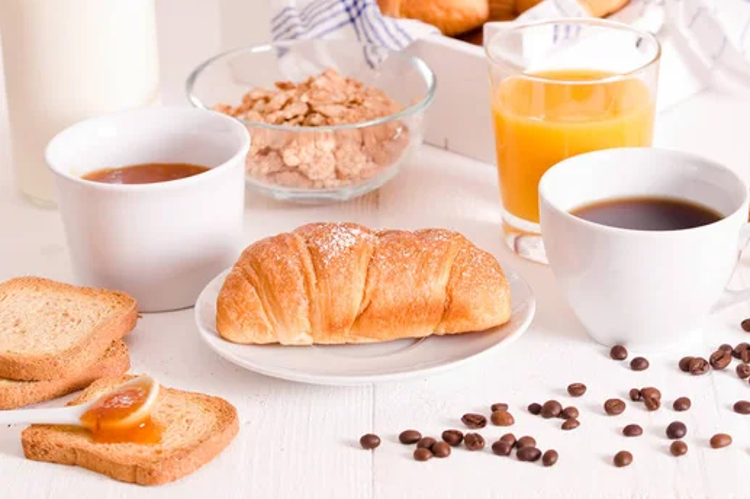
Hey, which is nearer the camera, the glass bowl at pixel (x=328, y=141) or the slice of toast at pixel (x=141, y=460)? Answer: Looks like the slice of toast.
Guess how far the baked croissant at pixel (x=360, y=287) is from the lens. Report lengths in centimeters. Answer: Close to 88.8 centimeters.
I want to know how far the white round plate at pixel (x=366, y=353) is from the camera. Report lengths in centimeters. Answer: The white round plate at pixel (x=366, y=353) sits about 89.5 centimeters away.
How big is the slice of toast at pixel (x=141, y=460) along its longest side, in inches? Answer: I'd say 3.5 inches.
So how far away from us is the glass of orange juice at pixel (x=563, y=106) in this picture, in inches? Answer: It's about 38.1 inches away.
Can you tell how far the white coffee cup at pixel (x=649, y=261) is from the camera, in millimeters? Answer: That's 881 millimeters.
